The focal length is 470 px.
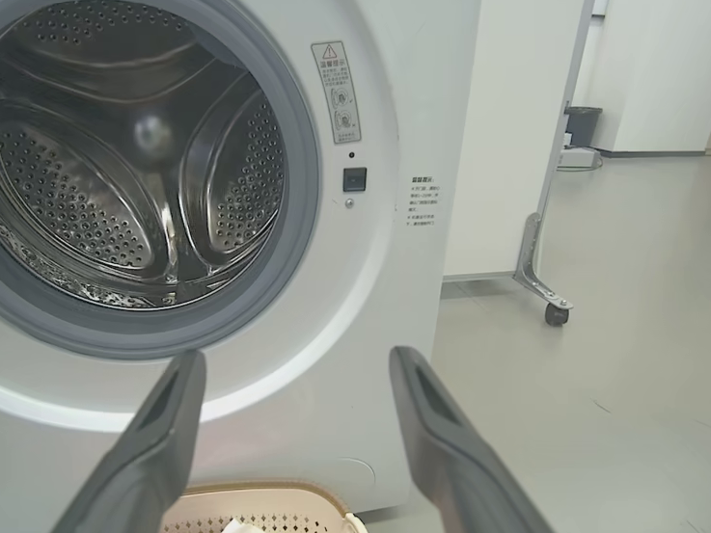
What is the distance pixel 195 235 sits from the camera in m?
0.74

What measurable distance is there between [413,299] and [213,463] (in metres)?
0.27

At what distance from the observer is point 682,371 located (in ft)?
3.37

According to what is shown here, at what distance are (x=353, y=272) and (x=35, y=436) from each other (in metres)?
0.33

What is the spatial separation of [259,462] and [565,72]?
1048 mm

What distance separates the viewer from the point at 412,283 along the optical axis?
1.501 ft

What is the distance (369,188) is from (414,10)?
0.432ft

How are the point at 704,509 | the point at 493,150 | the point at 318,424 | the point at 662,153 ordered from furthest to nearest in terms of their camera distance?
the point at 662,153 > the point at 493,150 > the point at 704,509 > the point at 318,424

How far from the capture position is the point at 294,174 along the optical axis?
394 mm

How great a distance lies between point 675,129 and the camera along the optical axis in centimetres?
324.8

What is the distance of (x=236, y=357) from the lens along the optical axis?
1.450 feet

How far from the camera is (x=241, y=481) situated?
49.6 centimetres

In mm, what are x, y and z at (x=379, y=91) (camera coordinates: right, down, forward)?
(17, -133, 381)

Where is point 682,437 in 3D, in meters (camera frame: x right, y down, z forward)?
(0.551, 0.290, 0.841)

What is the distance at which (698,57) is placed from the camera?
3.11 m

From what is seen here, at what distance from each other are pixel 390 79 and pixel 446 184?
10.1cm

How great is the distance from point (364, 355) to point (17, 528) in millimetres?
408

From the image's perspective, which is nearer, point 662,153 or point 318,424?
point 318,424

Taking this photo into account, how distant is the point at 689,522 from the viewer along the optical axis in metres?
0.67

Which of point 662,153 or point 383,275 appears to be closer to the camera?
point 383,275

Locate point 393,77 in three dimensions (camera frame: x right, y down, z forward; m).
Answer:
(0.027, -0.140, 0.376)

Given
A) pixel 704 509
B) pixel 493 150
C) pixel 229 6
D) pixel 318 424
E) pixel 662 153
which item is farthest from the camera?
pixel 662 153

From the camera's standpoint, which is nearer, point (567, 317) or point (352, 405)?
point (352, 405)
